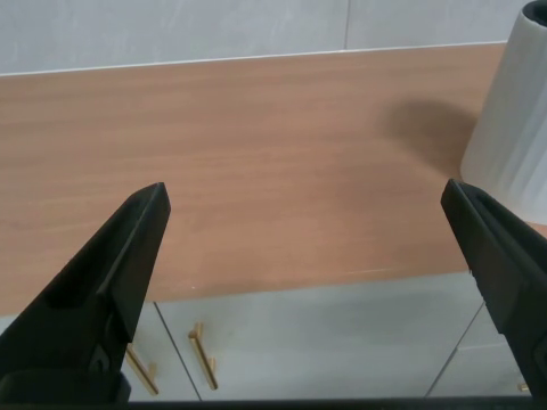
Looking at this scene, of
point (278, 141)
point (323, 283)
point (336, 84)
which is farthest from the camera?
point (336, 84)

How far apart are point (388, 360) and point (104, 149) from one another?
1.805 feet

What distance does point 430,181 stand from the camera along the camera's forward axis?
48.1 centimetres

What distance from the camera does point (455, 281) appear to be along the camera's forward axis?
0.412 metres

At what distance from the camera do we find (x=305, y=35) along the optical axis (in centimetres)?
79.8

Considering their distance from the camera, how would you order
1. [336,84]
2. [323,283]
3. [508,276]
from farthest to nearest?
1. [336,84]
2. [323,283]
3. [508,276]

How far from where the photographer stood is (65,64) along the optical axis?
0.787 meters

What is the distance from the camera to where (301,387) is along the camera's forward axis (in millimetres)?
622

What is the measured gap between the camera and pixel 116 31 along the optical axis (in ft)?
2.465

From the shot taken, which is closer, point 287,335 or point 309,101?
point 287,335

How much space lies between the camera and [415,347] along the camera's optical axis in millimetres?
549

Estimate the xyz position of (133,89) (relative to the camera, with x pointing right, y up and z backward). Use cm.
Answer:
(-26.8, 22.3, -71.2)

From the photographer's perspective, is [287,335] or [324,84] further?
[324,84]

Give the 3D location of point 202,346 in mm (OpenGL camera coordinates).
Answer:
(-85, -170, -439)

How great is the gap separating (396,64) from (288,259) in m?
0.574

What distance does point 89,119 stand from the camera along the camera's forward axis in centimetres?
63.1

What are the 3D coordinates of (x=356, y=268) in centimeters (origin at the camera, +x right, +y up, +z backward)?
(8.7, -6.6, -38.2)

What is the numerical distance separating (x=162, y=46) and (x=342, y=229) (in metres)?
0.601

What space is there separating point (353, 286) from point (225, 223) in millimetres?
164

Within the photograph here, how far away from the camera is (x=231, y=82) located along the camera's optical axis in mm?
722

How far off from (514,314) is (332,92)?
25.03 inches

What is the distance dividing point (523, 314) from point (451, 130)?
55.2 cm

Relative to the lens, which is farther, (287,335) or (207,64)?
(207,64)
